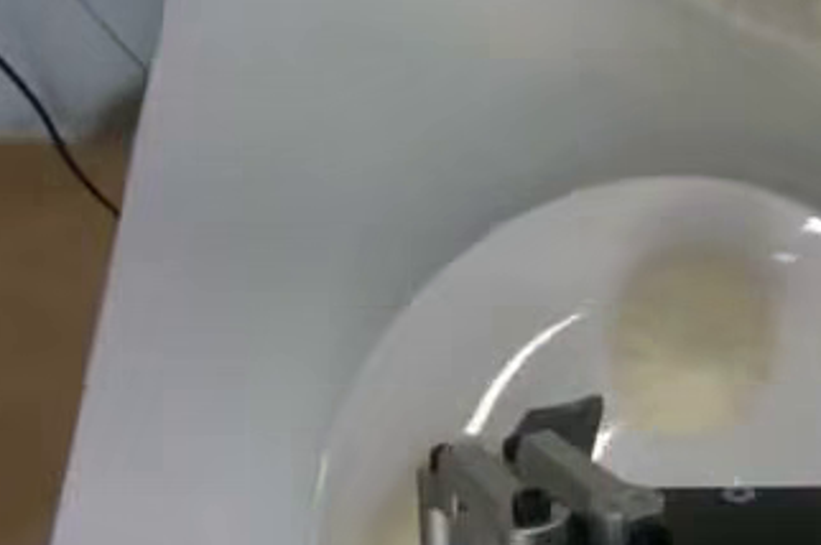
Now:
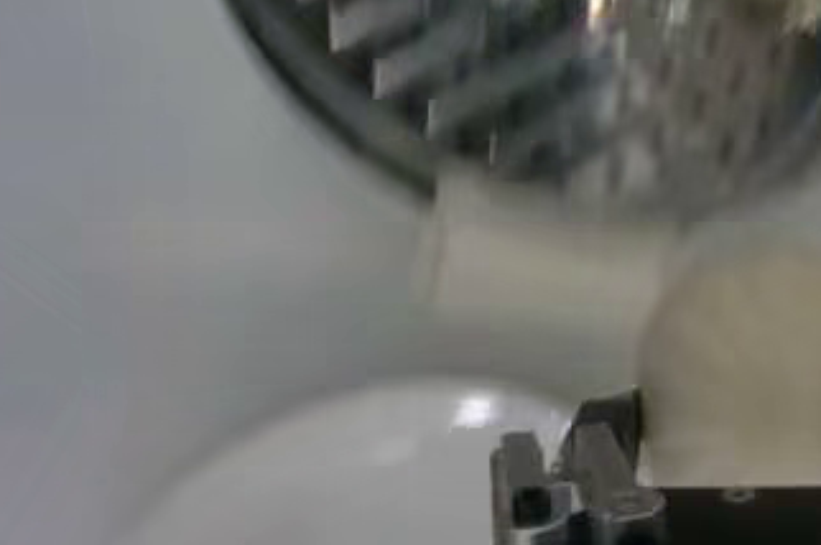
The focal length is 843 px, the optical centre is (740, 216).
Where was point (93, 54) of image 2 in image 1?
out of view
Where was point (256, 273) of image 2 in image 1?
[507, 60]
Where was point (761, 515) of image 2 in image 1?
on the gripper
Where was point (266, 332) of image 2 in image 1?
[518, 125]
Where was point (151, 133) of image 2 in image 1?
out of view
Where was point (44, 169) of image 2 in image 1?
out of view
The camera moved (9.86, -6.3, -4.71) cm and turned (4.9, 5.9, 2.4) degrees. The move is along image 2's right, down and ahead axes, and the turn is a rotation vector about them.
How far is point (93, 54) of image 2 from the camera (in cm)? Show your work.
Match in image 1: out of view, so can't triangulate
Depth ≈ 41.2 cm
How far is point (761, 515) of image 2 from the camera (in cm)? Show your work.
Match in image 1: it moves with the camera, so can't triangulate
Depth ≈ 15.5 cm
